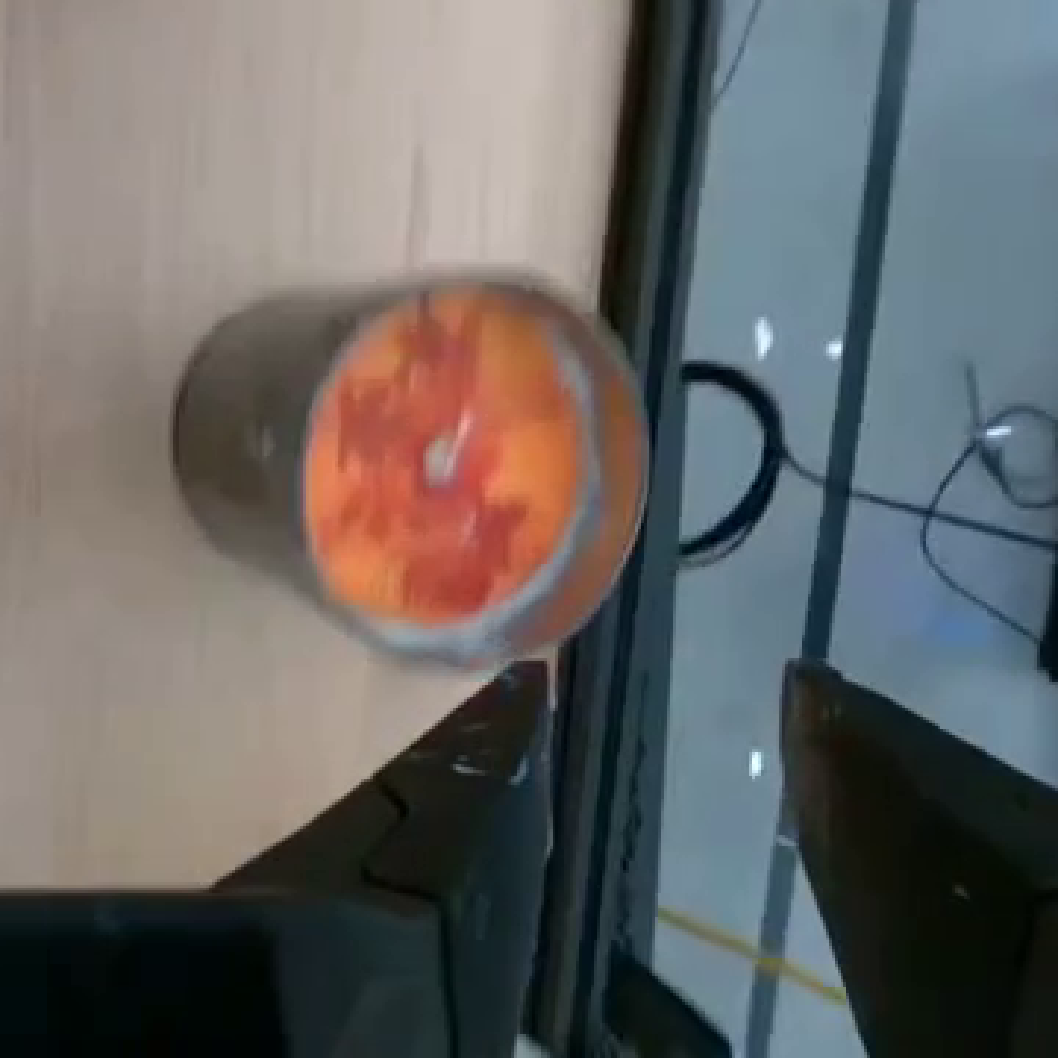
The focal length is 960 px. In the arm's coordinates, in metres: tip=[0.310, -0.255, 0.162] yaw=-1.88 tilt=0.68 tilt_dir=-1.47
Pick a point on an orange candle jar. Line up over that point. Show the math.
Orange candle jar: at (424, 465)
Spot straight below the gripper: (364, 601)
Offset right in the image ≈ 0.014 m
Offset up in the image ≈ 0.024 m
Image right, in the arm's axes = (cos(yaw), sin(yaw)) = (cos(-1.88), sin(-1.88)) = (-0.304, -0.953)
Image up, in the arm's axes = (-sin(yaw), cos(yaw)) = (0.953, -0.304)
Move = offset right × image right + offset up × image up = 0.014 × (-0.304, -0.953) + 0.024 × (0.953, -0.304) = (0.019, -0.021) m
Target = tip + move = (0.310, -0.255) + (0.019, -0.021) = (0.329, -0.276) m
Distance to move = √(0.019² + (-0.021)²) = 0.028 m
Lined up before the move (within 0.02 m)? 0.028 ≥ 0.02, so no
